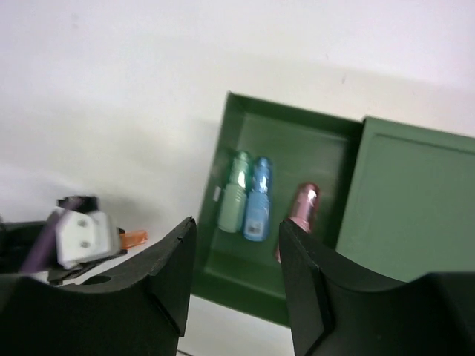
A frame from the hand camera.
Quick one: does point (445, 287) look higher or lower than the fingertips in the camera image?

lower

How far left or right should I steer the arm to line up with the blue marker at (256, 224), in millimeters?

17 millimeters to the right

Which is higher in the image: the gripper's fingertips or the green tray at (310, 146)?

the green tray at (310, 146)

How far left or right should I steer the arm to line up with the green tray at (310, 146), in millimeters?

74 millimeters to the right

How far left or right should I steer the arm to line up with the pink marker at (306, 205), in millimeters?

66 millimeters to the right

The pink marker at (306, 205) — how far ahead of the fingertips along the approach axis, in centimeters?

8.9 centimeters

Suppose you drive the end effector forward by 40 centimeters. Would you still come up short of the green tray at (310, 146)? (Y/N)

N

